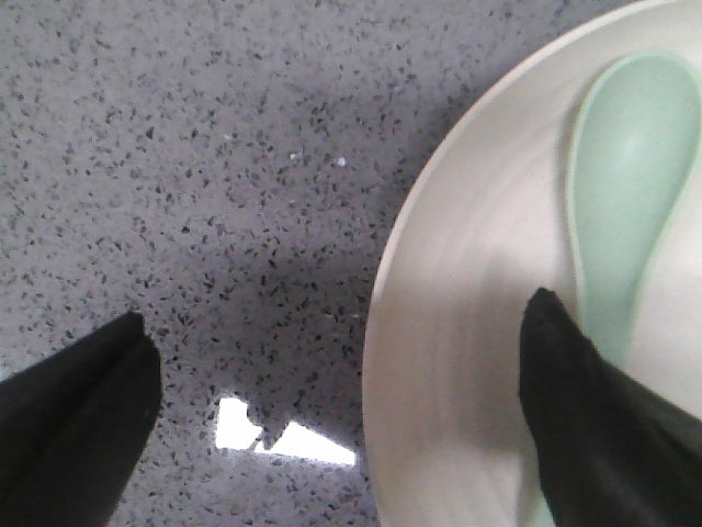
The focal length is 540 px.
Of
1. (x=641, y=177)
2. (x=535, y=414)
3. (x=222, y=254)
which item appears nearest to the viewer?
(x=535, y=414)

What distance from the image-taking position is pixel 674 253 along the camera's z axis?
16.4cm

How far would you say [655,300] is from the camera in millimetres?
167

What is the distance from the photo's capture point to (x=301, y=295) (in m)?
0.177

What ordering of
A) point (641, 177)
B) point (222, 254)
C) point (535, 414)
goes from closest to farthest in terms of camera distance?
point (535, 414), point (641, 177), point (222, 254)

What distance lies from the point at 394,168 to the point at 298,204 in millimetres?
34

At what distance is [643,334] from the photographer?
16.7 cm

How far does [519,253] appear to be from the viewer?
167 mm

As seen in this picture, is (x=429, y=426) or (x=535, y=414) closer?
(x=535, y=414)

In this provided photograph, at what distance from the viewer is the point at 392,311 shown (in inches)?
6.04

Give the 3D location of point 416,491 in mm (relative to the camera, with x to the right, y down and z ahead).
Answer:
(19, 74, 159)

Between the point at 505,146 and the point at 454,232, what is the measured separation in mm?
29

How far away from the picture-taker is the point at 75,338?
18.1 cm

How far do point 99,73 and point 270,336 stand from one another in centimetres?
11.2

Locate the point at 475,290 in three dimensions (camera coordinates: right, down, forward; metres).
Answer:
(0.039, 0.016, 0.168)

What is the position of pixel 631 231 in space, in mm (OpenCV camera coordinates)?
(83, -2, 161)

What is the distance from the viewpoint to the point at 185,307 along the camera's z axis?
0.589 ft

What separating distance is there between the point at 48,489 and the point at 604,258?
15.2 centimetres

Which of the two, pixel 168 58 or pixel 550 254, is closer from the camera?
pixel 550 254

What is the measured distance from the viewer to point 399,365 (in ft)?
0.523

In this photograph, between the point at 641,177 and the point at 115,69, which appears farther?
the point at 115,69

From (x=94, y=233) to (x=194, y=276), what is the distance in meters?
0.038

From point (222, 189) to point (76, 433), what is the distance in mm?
117
